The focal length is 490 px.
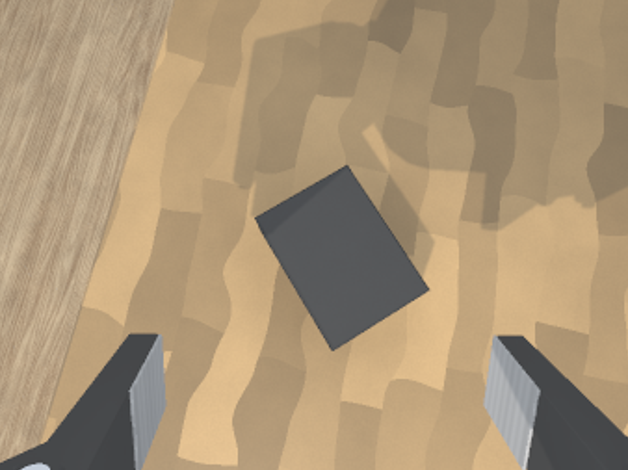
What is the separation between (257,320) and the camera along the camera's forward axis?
18.7 centimetres

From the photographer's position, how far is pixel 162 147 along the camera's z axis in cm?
20.2

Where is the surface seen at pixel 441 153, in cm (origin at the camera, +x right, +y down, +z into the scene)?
(5.3, -3.4, 20.1)

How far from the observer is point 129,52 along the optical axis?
3.754 feet

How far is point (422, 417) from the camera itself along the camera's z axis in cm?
17.9

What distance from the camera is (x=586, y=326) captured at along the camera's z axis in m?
0.19

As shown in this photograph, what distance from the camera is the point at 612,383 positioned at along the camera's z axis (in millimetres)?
181

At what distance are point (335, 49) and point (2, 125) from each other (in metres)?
1.15

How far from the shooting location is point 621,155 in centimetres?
20.1

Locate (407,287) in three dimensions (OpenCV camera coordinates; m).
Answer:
(0.031, 0.017, 0.165)

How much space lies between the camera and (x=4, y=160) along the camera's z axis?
3.561 ft

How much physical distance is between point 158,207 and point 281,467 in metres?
0.11
